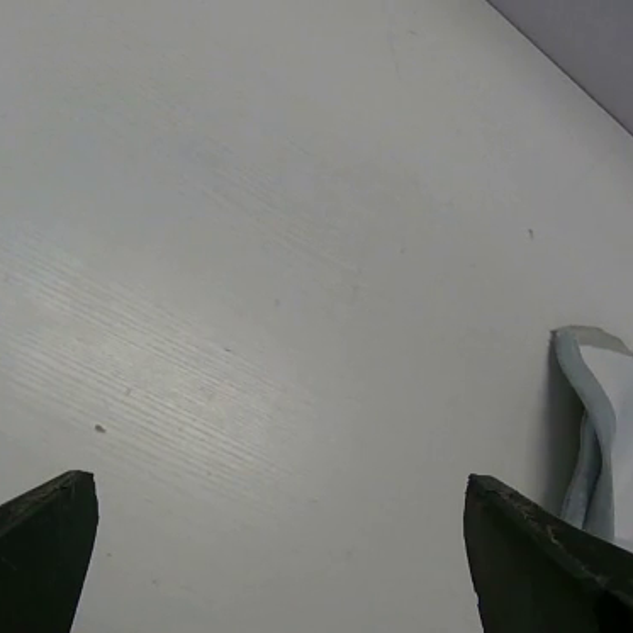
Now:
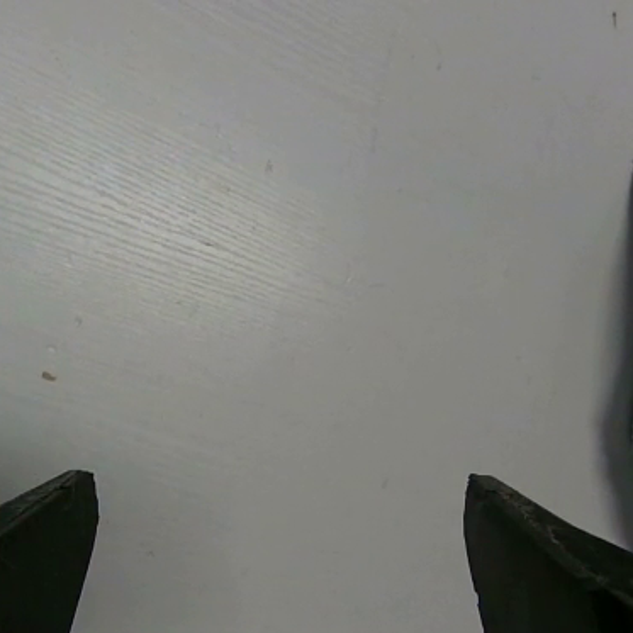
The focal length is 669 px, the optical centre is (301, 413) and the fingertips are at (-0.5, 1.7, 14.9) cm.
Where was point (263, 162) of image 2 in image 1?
[273, 299]
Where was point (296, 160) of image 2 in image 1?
[296, 301]
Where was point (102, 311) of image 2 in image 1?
[146, 387]
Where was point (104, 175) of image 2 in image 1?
[160, 293]
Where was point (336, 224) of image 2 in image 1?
[323, 349]
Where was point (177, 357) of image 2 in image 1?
[195, 429]
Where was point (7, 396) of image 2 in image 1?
[67, 441]
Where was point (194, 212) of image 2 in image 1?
[219, 327]
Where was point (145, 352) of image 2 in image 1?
[172, 422]
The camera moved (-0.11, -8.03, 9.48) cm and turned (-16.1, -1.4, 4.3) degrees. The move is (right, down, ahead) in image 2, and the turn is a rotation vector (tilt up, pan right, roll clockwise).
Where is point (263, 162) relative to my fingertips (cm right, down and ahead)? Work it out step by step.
Match in image 1: (273, 299)
Lens distortion: small
With the camera's turn undone = (273, 299) rotated by (16.1, 1.4, -4.3) degrees = (271, 93)
Disparity in y = 93 − 162 = -69 px
Pixels from centre = 93 − 413 = -320 px
Depth = (focal length × move down − pixels from centre × move ahead) / disparity = (669 × (-8.03) − (-320) × 9.48) / (-69) = (-5372.07 − (-3033.6)) / (-69) = -2338.47 / (-69) = 33.9 cm
Right of the camera = (x − centre x) × depth / focal length = (263 − 301) × 33.9 / 669 = -1.9 cm
Down from the camera = (y − centre y) × depth / focal length = (162 − 413) × 33.9 / 669 = -12.7 cm
From the fingertips = (right, down, depth) − fingertips = (-1.9, -12.7, 33.9) − (-0.5, 1.7, 14.9) = (-1.4, -14.4, 19.0) cm
Between the fingers? no
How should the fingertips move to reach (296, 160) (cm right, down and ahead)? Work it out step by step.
Match in image 1: (296, 301)
Lens distortion: small
With the camera's turn undone = (296, 301) rotated by (16.1, 1.4, -4.3) degrees = (296, 93)
Disparity in y = 93 − 160 = -67 px
Pixels from centre = 93 − 413 = -320 px
Depth = (focal length × move down − pixels from centre × move ahead) / disparity = (669 × (-8.03) − (-320) × 9.48) / (-67) = (-5372.07 − (-3033.6)) / (-67) = -2338.47 / (-67) = 34.9 cm
Right of the camera = (x − centre x) × depth / focal length = (296 − 301) × 34.9 / 669 = -0.3 cm
Down from the camera = (y − centre y) × depth / focal length = (160 − 413) × 34.9 / 669 = -13.2 cm
From the fingertips = (right, down, depth) − fingertips = (-0.3, -13.2, 34.9) − (-0.5, 1.7, 14.9) = (0.2, -14.9, 20.0) cm
Between the fingers? no
